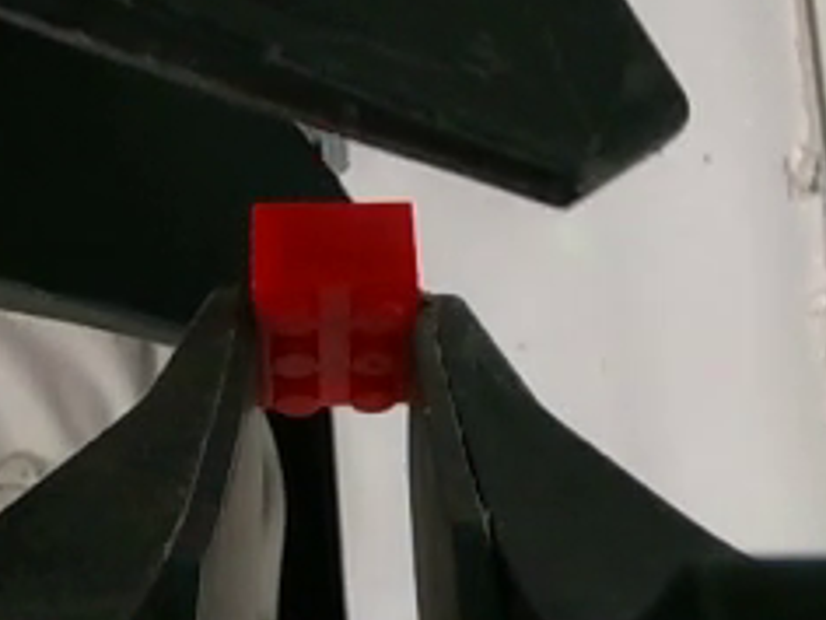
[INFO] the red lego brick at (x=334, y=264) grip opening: 1.5 centimetres
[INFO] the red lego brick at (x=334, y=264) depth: 13.1 centimetres
